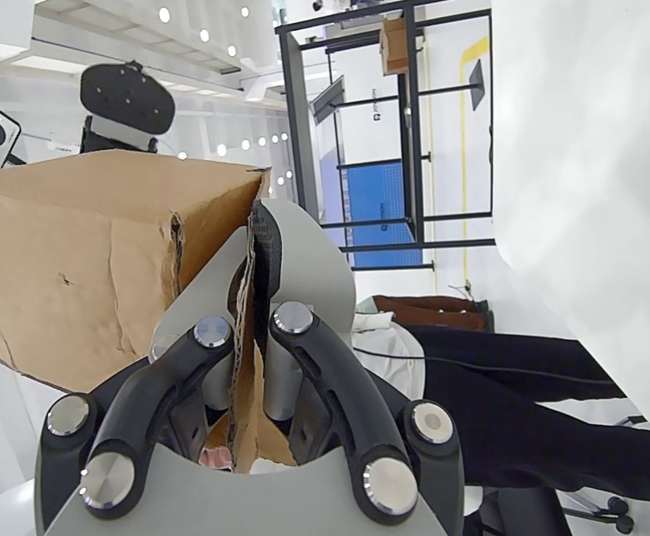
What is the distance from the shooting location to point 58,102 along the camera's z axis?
324.7 cm

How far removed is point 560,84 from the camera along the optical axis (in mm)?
320

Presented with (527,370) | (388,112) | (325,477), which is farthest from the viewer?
(388,112)

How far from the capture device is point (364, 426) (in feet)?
0.236

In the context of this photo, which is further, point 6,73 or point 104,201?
point 6,73

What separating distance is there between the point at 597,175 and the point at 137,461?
0.341m

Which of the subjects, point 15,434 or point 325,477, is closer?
point 325,477

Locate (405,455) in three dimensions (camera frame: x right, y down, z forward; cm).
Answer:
(1.3, 3.1, 6.9)

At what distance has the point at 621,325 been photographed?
0.943 feet

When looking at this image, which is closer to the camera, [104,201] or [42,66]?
[104,201]

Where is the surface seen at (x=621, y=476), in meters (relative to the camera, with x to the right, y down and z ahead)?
(0.558, 0.393, 0.782)

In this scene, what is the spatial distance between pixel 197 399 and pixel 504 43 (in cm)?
49.1

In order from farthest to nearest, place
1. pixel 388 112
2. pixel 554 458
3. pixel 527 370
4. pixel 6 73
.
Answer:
pixel 388 112
pixel 6 73
pixel 527 370
pixel 554 458

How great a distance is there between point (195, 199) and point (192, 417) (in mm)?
58

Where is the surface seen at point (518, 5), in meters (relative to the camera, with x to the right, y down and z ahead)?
(0.197, -0.262, 0.365)

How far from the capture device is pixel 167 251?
0.318ft

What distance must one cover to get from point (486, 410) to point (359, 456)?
0.888 m

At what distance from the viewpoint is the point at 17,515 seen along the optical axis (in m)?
0.278

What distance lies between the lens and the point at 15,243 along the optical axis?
106mm

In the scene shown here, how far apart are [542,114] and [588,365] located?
794 mm

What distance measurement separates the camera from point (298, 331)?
0.087m

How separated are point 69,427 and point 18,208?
7.2 centimetres

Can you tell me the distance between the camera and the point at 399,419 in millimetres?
81
